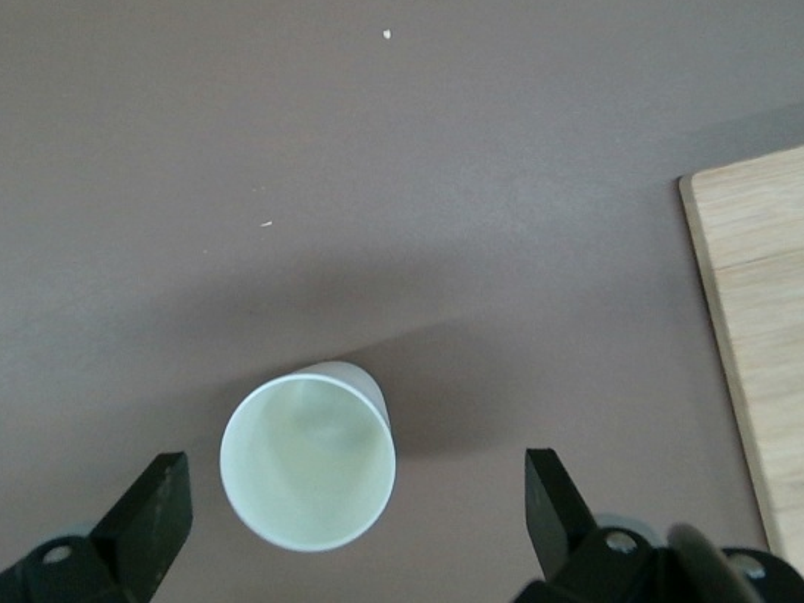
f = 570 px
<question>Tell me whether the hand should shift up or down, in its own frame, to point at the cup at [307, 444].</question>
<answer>down</answer>
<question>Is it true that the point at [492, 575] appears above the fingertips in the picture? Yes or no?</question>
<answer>no</answer>
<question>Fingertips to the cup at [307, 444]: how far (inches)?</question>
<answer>approx. 6.6 in</answer>
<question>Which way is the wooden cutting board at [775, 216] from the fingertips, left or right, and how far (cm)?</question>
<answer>right 20.9 cm</answer>
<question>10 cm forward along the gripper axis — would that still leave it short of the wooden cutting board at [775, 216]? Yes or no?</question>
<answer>yes</answer>
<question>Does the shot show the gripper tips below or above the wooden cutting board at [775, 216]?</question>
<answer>below</answer>
